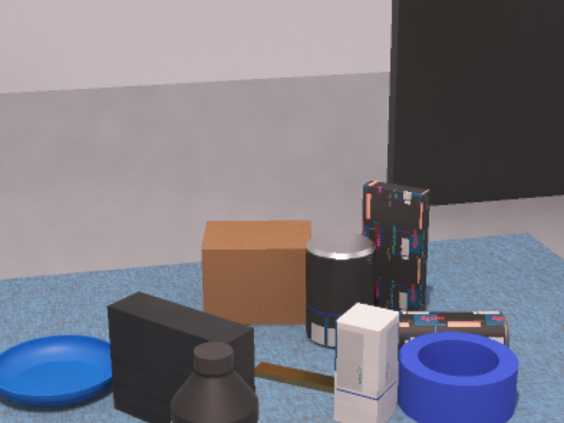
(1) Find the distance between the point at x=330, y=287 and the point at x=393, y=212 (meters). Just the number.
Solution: 0.118
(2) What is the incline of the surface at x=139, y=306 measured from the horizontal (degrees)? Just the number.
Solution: 0
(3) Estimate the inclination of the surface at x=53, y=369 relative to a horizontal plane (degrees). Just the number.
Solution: 0
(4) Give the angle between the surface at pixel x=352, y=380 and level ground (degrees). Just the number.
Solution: 90
